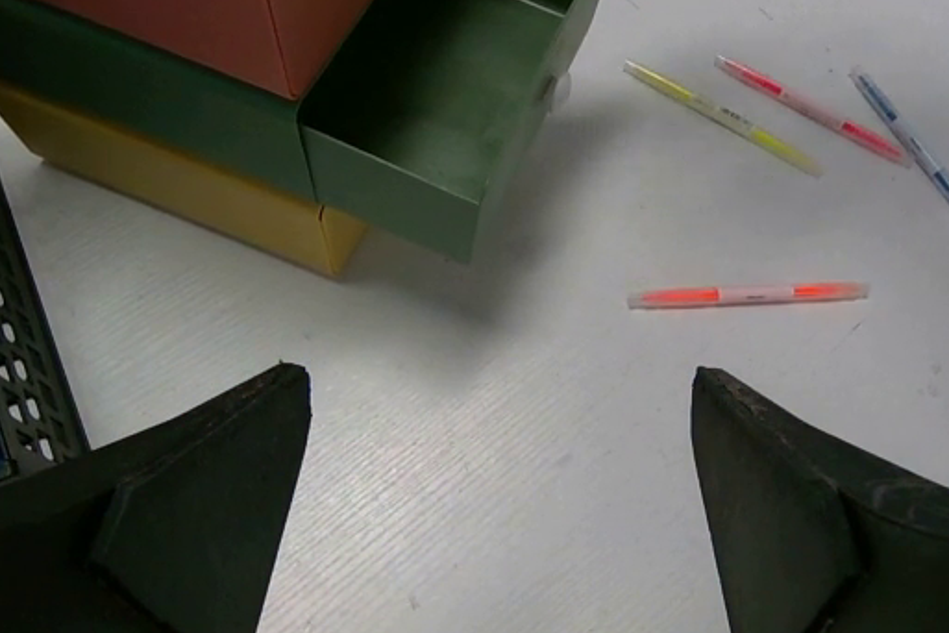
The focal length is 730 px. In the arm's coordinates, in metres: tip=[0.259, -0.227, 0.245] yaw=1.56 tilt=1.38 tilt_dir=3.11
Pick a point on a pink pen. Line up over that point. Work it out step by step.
Pink pen: pixel (735, 71)
Spot straight below the gripper: (449, 564)
Offset right in the picture ~ 0.185 m
Offset up in the picture ~ 0.339 m
Picture right, in the arm's axes = (cos(yaw), sin(yaw)) = (cos(1.56), sin(1.56)) = (0.011, 1.000)
Picture up, in the arm's axes = (-sin(yaw), cos(yaw)) = (-1.000, 0.011)
Move = offset right * picture right + offset up * picture up = 0.185 * (0.011, 1.000) + 0.339 * (-1.000, 0.011) = (-0.337, 0.189) m
Goal = tip + move = (0.259, -0.227) + (-0.337, 0.189) = (-0.078, -0.038) m
Distance to move = sqrt((-0.337)**2 + 0.189**2) = 0.386 m
Lined up before the move (within 0.02 m)? 0.386 >= 0.02, so no
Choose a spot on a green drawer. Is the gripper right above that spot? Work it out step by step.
Green drawer: pixel (407, 137)
Spot straight below the gripper: (449, 564)
Offset right in the picture ~ -0.035 m
Offset up in the picture ~ 0.192 m
Picture right, in the arm's axes = (cos(yaw), sin(yaw)) = (cos(1.56), sin(1.56)) = (0.011, 1.000)
Picture up, in the arm's axes = (-sin(yaw), cos(yaw)) = (-1.000, 0.011)
Move = offset right * picture right + offset up * picture up = -0.035 * (0.011, 1.000) + 0.192 * (-1.000, 0.011) = (-0.192, -0.033) m
Goal = tip + move = (0.259, -0.227) + (-0.192, -0.033) = (0.067, -0.260) m
Distance to move = sqrt((-0.192)**2 + (-0.033)**2) = 0.195 m
Lined up (within 0.02 m)? 0.195 >= 0.02, so no
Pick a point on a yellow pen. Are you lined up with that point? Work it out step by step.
Yellow pen: pixel (640, 73)
Spot straight below the gripper: (449, 564)
Offset right in the picture ~ 0.115 m
Offset up in the picture ~ 0.328 m
Picture right, in the arm's axes = (cos(yaw), sin(yaw)) = (cos(1.56), sin(1.56)) = (0.011, 1.000)
Picture up, in the arm's axes = (-sin(yaw), cos(yaw)) = (-1.000, 0.011)
Move = offset right * picture right + offset up * picture up = 0.115 * (0.011, 1.000) + 0.328 * (-1.000, 0.011) = (-0.327, 0.119) m
Goal = tip + move = (0.259, -0.227) + (-0.327, 0.119) = (-0.068, -0.108) m
Distance to move = sqrt((-0.327)**2 + 0.119**2) = 0.348 m
Lined up (within 0.02 m)? 0.348 >= 0.02, so no
